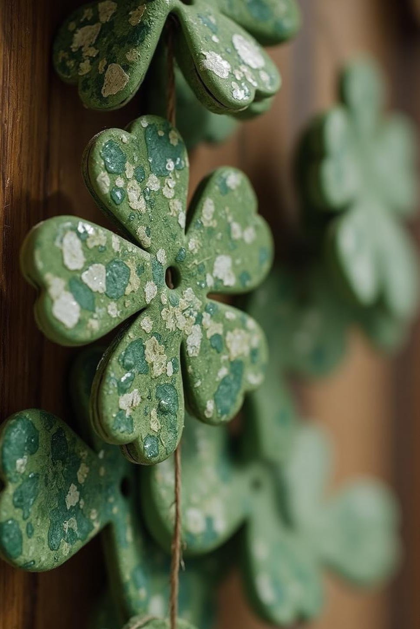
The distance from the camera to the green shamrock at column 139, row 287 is 8.1 inches.
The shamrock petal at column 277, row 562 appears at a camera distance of 10.7 inches.
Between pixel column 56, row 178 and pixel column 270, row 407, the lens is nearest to pixel column 56, row 178.
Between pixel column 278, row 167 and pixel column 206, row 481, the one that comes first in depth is pixel column 206, row 481.
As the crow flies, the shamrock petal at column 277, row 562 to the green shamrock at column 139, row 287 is 3.8 inches.
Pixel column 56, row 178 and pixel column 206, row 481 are 3.0 inches apart.
